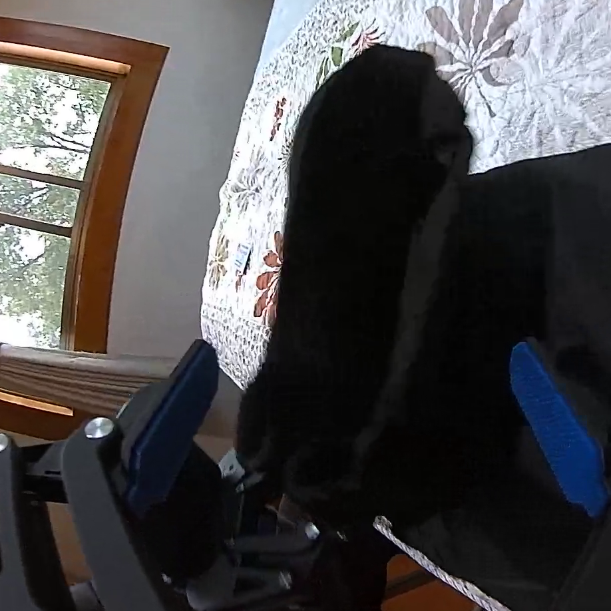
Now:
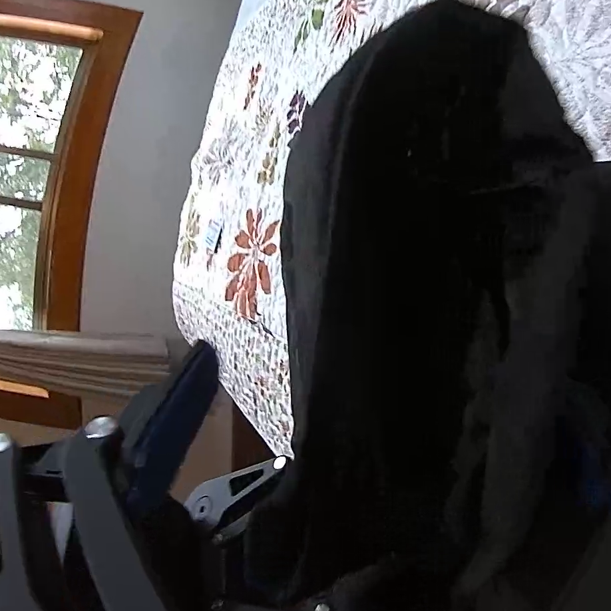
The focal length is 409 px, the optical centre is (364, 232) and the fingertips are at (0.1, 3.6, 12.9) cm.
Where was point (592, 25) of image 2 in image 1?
[561, 53]
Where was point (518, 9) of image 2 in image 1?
[504, 43]
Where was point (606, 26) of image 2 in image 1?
[571, 53]
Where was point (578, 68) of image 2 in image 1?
[550, 89]
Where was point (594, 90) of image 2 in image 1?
[562, 107]
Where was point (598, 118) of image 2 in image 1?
[564, 129]
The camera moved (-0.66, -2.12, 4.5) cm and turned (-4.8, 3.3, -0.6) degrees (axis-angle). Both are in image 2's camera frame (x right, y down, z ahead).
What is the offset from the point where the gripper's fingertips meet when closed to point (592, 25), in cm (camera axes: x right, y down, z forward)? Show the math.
Same point in image 1: (561, 53)
Lens distortion: too large to triangulate
Estimated depth ≈ 16.6 cm
Right of the camera ≈ 11.7 cm
Down from the camera ≈ -10.6 cm
Offset = (right, down, depth) - fingertips = (11.7, -10.6, 16.6) - (0.1, 3.6, 12.9) = (11.6, -14.2, 3.7) cm
Would the fingertips close on that exact spot? no
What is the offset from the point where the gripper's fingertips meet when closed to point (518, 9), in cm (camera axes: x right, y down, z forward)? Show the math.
Same point in image 1: (504, 43)
Lens distortion: too large to triangulate
Estimated depth ≈ 21.4 cm
Right of the camera ≈ 9.5 cm
Down from the camera ≈ -13.8 cm
Offset = (right, down, depth) - fingertips = (9.5, -13.8, 21.4) - (0.1, 3.6, 12.9) = (9.4, -17.4, 8.5) cm
Would the fingertips close on that exact spot? no
